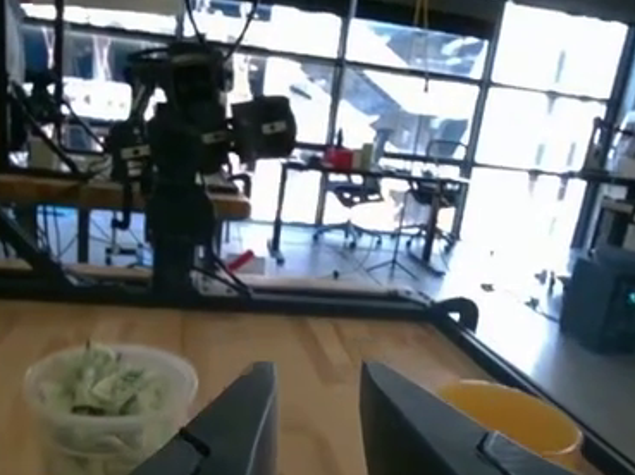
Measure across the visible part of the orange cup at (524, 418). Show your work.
Physical size: about 8.1 cm
Opposite edges: (451, 382), (578, 446)
Size in the image = sqrt((578 - 451)^2 + (446 - 382)^2) = 142 px
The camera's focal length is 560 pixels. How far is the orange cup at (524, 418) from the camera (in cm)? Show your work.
Distance from the camera = focal length * physical size / size in the image = 560 * 8.1 / 142 = 31.9 cm
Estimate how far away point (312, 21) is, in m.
4.353
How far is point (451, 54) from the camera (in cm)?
450.2
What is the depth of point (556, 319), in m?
3.779
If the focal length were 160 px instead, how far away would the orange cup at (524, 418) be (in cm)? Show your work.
Distance from the camera = focal length * physical size / size in the image = 160 * 8.1 / 142 = 9.1 cm
